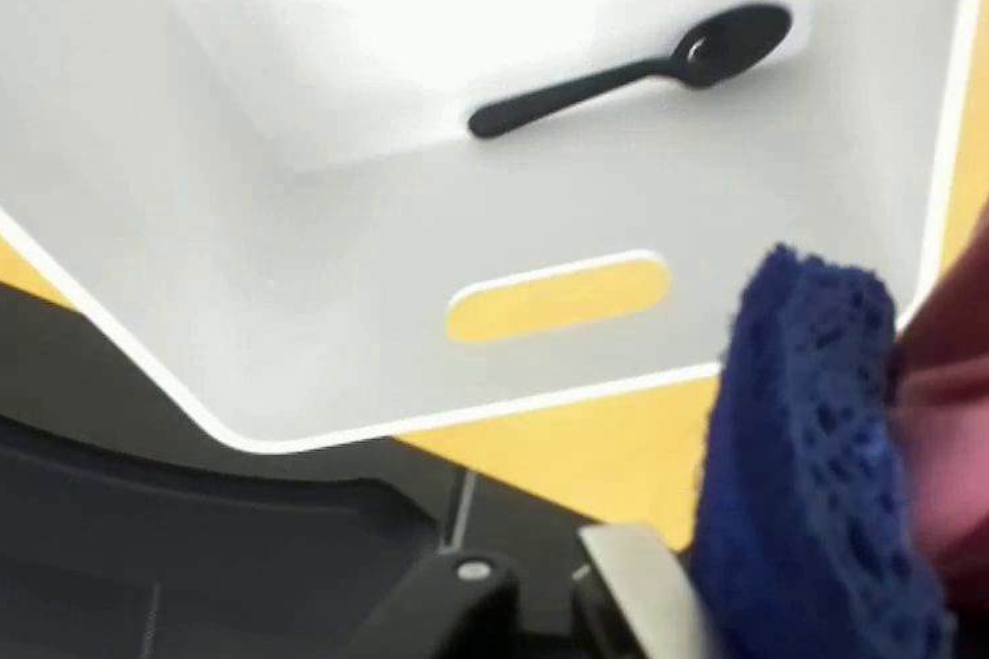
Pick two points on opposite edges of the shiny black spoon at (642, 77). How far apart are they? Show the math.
Actual span: about 15.4 cm
Edges: (490, 138), (791, 19)
Apparent span = sqrt((791 - 490)^2 + (138 - 19)^2) = 324 px
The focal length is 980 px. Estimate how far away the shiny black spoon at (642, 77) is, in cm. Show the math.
Distance from the camera = focal length * actual span / apparent span = 980 * 15.4 / 324 = 46.6 cm
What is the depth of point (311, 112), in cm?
47.5
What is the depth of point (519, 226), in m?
0.46
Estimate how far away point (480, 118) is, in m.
0.48
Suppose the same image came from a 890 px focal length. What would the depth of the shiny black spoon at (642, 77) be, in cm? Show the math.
Distance from the camera = focal length * actual span / apparent span = 890 * 15.4 / 324 = 42.3 cm
